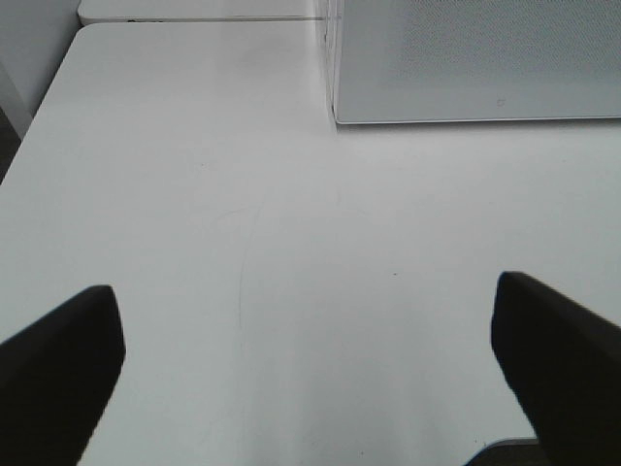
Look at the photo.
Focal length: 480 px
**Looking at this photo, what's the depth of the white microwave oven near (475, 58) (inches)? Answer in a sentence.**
The white microwave oven near (475, 58) has a depth from the camera of 18.7 in.

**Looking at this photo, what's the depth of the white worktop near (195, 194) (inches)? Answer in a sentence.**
The white worktop near (195, 194) has a depth from the camera of 18.9 in.

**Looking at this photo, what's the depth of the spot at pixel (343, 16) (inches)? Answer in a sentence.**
The spot at pixel (343, 16) has a depth from the camera of 17.1 in.

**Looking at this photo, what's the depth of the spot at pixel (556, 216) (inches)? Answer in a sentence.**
The spot at pixel (556, 216) has a depth from the camera of 18.3 in.

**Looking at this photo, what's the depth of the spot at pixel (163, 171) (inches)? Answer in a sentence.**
The spot at pixel (163, 171) has a depth from the camera of 19.7 in.

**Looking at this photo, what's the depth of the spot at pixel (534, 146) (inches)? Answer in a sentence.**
The spot at pixel (534, 146) has a depth from the camera of 20.7 in.

